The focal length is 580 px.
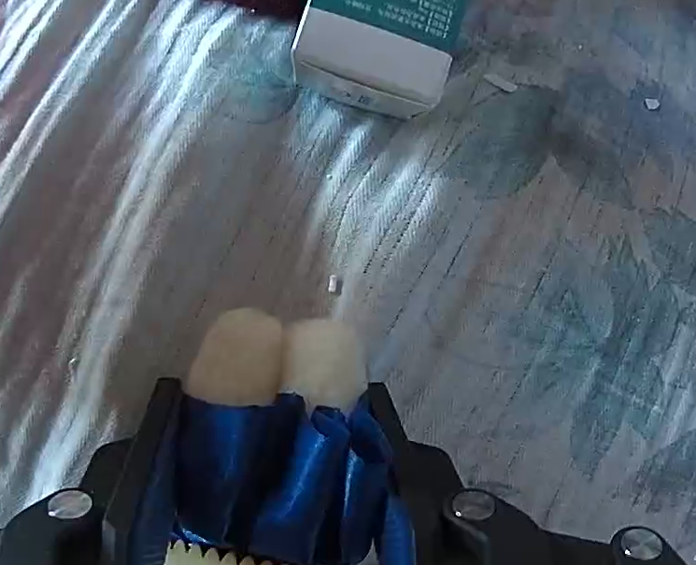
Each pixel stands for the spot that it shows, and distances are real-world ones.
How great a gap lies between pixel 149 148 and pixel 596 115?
13.9 centimetres

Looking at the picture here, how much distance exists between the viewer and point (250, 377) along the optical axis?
0.11 metres

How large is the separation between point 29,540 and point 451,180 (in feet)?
0.44

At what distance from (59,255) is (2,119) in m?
0.05

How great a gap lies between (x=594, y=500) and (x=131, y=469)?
12.2 centimetres

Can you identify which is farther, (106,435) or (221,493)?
(106,435)

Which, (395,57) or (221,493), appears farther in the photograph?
(395,57)

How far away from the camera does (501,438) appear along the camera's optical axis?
143 mm

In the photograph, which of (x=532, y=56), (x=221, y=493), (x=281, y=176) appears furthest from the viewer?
(x=532, y=56)

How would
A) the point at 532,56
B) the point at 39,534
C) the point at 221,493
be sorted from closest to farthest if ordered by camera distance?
the point at 39,534, the point at 221,493, the point at 532,56

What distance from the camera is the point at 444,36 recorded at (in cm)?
12.5

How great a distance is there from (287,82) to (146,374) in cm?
9.0

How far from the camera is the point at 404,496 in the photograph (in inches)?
3.41

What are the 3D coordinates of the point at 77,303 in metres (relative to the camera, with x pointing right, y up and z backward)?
(-0.070, -0.006, -0.137)

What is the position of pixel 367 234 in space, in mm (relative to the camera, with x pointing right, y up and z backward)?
(5, 12, -150)

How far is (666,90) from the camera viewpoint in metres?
0.18

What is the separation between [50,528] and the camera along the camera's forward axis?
0.07 metres

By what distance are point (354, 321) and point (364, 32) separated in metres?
0.07

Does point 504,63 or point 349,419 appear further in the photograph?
point 504,63

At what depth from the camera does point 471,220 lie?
0.509 ft

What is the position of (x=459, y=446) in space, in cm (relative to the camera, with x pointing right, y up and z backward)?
(2.9, -4.2, -14.1)

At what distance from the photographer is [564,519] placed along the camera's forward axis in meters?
0.14

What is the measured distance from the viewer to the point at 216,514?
0.10 meters
